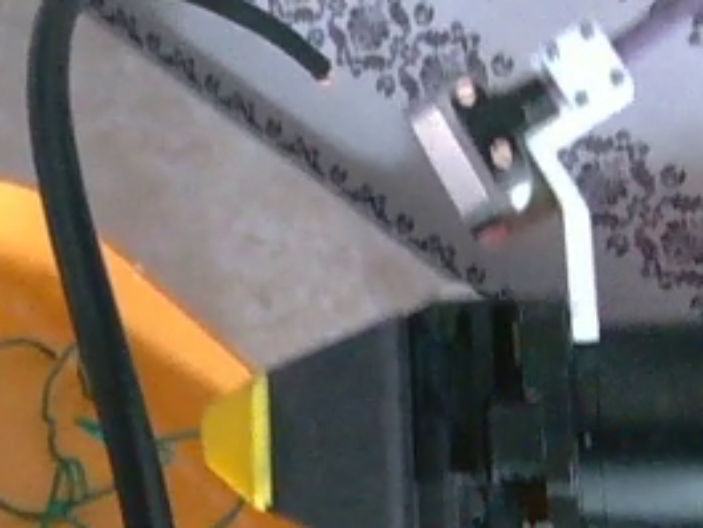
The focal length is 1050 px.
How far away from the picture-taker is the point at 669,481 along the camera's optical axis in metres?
0.26

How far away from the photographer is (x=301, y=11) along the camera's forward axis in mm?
723

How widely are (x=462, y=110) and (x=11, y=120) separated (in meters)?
0.40

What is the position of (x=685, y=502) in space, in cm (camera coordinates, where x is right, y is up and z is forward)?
(7.6, -5.6, 25.8)

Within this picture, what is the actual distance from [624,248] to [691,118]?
0.295 feet

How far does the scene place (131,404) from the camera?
0.227 feet

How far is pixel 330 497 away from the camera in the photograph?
0.842 feet

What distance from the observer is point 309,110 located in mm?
751

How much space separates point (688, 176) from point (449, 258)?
0.543ft

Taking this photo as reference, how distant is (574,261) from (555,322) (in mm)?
30

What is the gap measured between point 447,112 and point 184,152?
15.24 inches

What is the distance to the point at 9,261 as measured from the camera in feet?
1.60

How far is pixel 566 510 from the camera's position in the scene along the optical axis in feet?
0.80

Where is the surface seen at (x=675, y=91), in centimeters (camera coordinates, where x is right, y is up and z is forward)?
(17.7, 9.6, 62.8)

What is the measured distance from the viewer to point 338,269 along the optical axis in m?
0.63

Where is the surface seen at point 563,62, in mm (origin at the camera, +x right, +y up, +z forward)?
(50, 49, 268)

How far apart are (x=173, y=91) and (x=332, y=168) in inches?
5.26

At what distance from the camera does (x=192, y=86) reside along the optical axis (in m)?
0.79
